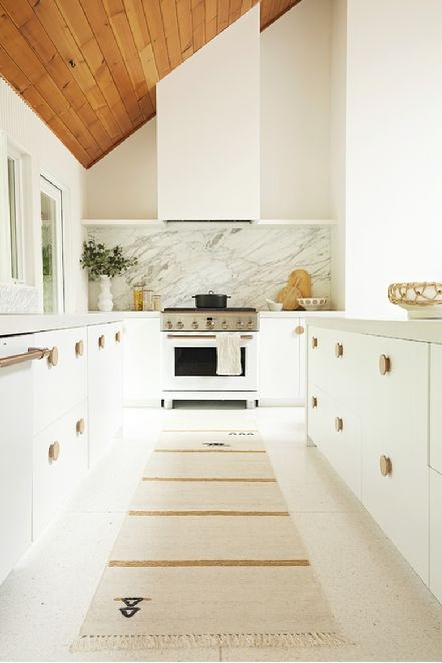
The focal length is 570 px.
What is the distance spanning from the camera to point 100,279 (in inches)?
199

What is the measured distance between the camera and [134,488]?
8.12 ft

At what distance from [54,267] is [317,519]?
303 cm

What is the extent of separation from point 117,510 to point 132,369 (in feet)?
7.90

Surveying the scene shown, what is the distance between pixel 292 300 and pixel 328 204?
931mm

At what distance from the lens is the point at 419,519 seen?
1.42 meters

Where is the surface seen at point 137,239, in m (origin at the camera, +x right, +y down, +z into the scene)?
(-0.75, -0.82, 5.10)

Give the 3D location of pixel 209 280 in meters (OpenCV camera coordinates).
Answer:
(-0.11, -0.46, 5.12)

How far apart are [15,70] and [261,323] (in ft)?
8.18

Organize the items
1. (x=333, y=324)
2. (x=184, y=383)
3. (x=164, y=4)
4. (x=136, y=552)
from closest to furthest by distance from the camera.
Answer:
(x=136, y=552) < (x=333, y=324) < (x=164, y=4) < (x=184, y=383)

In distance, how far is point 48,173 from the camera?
3.83 m

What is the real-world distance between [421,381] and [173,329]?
128 inches

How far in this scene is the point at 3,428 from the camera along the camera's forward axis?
1.36m

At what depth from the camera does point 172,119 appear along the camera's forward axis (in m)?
4.54

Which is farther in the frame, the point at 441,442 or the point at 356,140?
the point at 356,140

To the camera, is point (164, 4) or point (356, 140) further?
point (356, 140)

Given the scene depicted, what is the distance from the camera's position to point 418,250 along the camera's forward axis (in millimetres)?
4625

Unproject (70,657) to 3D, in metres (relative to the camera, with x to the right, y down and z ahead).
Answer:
(-0.33, 0.73, 1.26)

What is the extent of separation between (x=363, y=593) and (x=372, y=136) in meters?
3.87

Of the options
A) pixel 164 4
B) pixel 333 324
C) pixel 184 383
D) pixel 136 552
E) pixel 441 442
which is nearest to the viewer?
pixel 441 442

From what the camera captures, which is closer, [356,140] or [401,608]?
[401,608]

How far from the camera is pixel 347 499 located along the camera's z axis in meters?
2.32

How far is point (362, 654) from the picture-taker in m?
1.27
